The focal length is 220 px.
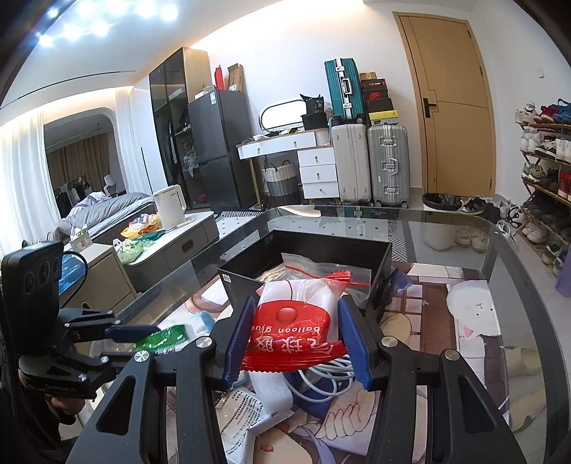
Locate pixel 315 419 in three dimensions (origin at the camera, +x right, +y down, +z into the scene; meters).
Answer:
(0.016, 0.146, 0.143)

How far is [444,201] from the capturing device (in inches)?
43.35

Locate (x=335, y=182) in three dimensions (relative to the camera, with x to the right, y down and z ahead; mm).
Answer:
(363, -591, 1935)

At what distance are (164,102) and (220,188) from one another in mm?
1589

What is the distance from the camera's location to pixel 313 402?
150 mm

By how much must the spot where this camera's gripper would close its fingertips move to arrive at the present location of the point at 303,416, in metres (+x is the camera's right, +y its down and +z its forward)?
(0.006, 0.109, 0.017)

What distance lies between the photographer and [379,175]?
171.8cm

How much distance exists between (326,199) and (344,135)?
65.6 centimetres

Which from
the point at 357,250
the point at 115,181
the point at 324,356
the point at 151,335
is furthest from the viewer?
the point at 115,181

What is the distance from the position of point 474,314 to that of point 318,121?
1981 mm

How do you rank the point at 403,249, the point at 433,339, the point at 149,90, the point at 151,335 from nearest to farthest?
1. the point at 151,335
2. the point at 433,339
3. the point at 403,249
4. the point at 149,90

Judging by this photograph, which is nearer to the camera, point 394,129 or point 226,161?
point 394,129

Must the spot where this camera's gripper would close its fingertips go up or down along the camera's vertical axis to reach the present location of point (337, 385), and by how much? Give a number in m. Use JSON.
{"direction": "down", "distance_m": 0.092}

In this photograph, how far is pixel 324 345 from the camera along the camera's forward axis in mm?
97

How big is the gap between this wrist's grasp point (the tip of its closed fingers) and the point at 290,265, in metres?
0.059

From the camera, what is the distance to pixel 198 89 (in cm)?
199.2

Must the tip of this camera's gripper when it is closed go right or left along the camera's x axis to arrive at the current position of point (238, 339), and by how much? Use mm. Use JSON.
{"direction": "left", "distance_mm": 26}

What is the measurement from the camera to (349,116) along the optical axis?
1.615 metres

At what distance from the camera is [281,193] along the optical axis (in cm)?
216.5

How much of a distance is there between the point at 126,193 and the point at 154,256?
3.316 m

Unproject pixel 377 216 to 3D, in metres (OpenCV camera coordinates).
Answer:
(0.215, -0.081, 0.549)

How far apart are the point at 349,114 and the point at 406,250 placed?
1685 mm

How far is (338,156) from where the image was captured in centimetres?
178.7

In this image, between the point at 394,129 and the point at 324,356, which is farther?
the point at 394,129

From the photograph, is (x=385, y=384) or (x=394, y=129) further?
(x=394, y=129)

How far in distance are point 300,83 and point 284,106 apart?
0.337 m

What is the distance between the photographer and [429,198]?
1.123 meters
